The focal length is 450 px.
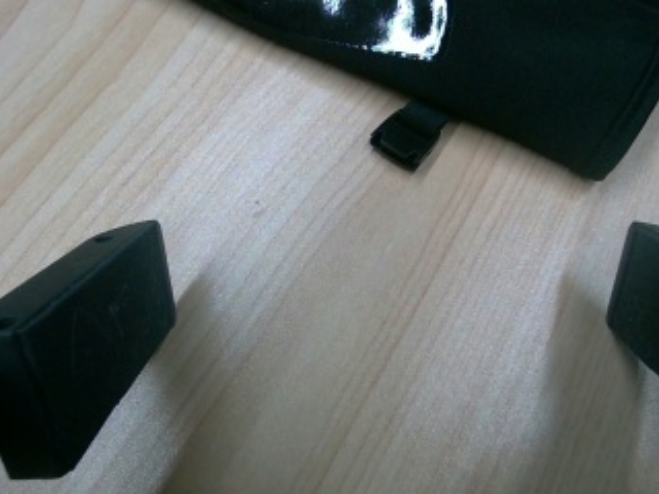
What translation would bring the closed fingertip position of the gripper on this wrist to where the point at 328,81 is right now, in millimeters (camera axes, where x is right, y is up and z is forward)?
(-18, 47, 11)

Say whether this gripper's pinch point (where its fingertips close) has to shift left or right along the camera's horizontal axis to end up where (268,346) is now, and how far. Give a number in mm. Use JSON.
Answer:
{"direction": "left", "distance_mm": 30}

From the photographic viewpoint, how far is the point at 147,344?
7.7cm

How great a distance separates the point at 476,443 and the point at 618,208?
0.065 m

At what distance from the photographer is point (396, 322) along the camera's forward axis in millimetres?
96

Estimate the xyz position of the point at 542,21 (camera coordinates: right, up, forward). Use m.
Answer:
(0.057, 0.060, 0.115)

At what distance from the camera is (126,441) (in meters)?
0.090

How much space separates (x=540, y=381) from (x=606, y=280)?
0.094 ft

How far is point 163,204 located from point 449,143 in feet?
0.236

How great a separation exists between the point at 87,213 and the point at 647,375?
13.0cm

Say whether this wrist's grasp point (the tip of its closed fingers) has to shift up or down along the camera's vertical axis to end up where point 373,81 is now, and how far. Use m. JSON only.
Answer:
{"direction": "up", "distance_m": 0.047}

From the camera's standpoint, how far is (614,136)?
104 mm

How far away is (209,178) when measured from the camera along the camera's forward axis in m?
0.111

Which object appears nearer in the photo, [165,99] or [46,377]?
[46,377]

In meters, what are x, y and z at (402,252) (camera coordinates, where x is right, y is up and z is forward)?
(0.017, -0.001, 0.102)

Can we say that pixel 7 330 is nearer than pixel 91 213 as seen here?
Yes

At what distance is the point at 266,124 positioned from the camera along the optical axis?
116mm

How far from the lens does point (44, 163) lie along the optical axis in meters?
0.115

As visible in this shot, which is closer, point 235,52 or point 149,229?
point 149,229

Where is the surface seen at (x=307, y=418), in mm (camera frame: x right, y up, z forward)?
(-4, -34, 89)

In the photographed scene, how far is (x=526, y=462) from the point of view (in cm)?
8.4

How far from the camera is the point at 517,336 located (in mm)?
93

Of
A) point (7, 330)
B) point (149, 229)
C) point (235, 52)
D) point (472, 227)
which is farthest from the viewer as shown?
point (235, 52)

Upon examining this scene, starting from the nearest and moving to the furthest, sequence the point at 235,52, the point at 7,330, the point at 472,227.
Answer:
1. the point at 7,330
2. the point at 472,227
3. the point at 235,52

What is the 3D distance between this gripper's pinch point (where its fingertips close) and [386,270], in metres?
0.012

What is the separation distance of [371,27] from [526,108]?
46mm

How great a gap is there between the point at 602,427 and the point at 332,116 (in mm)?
94
